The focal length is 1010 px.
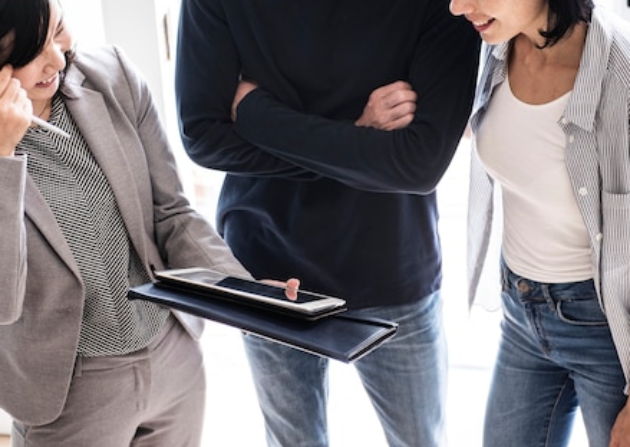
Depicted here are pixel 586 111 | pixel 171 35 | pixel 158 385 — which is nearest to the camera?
pixel 586 111

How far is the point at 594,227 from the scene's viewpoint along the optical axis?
1.43 m

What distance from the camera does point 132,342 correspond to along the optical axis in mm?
1595

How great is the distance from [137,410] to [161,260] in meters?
0.25

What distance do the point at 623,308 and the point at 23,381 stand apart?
900 mm

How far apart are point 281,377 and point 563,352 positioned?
0.52 m

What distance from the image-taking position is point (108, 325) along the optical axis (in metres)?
1.59

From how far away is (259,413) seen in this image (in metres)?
2.81

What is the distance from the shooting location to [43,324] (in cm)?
155

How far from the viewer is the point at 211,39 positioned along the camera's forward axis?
1644 millimetres

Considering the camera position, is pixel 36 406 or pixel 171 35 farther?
pixel 171 35

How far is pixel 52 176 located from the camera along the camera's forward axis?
1550mm

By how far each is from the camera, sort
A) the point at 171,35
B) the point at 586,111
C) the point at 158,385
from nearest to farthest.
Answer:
the point at 586,111
the point at 158,385
the point at 171,35

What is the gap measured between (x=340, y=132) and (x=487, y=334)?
151 cm

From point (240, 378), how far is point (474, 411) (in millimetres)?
672

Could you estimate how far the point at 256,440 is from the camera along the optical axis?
2713mm

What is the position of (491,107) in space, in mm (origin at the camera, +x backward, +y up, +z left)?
(-1519, 174, -264)

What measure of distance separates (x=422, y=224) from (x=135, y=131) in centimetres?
51

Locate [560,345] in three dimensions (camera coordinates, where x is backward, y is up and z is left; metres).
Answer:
(-1.52, -0.18, -0.37)

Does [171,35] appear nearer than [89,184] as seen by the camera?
No

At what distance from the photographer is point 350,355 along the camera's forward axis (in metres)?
1.35

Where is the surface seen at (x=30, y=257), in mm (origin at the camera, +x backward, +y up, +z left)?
(-1528, -52, 430)

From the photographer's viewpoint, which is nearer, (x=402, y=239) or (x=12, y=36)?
(x=12, y=36)
